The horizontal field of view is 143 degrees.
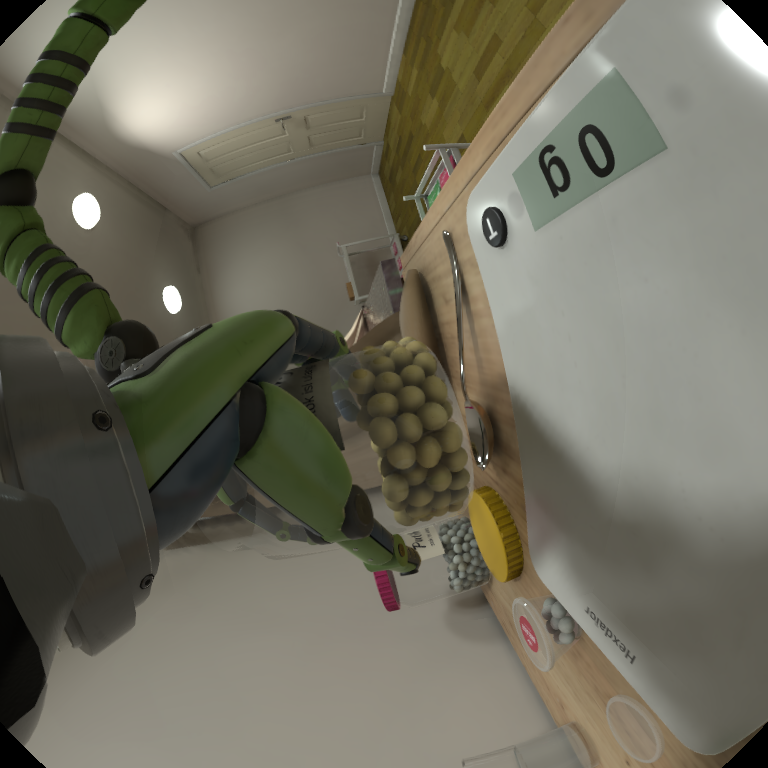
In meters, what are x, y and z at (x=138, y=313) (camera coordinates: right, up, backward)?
(-2.078, 0.597, -1.983)

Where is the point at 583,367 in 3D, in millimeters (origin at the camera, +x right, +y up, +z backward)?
(66, 5, -87)

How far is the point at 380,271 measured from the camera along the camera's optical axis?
0.890 metres

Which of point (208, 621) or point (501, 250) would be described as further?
point (208, 621)

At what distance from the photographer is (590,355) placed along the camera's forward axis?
0.268 ft

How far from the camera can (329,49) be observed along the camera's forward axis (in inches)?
48.31

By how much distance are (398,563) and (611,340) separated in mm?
121

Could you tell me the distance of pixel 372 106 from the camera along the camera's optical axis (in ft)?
6.713

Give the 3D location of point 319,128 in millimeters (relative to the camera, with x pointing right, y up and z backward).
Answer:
(-624, 2473, -2220)

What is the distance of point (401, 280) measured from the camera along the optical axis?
907 millimetres

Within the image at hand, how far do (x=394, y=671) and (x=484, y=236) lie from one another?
48.5cm

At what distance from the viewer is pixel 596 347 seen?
0.256 ft

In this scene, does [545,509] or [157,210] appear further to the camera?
[157,210]

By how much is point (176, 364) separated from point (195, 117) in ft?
9.592

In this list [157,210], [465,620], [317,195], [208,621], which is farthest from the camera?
[317,195]

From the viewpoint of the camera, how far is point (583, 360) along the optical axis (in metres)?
0.086

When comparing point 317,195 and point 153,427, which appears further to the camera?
point 317,195

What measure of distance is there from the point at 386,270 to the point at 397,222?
298.3 cm

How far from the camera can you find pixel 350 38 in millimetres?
1151

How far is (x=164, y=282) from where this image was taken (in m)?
2.461

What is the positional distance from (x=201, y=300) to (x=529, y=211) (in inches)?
161.70

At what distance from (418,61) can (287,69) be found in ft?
3.123

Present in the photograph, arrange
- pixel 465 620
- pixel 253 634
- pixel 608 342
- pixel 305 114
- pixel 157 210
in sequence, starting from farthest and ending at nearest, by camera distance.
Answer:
pixel 157 210 > pixel 305 114 > pixel 253 634 > pixel 465 620 > pixel 608 342
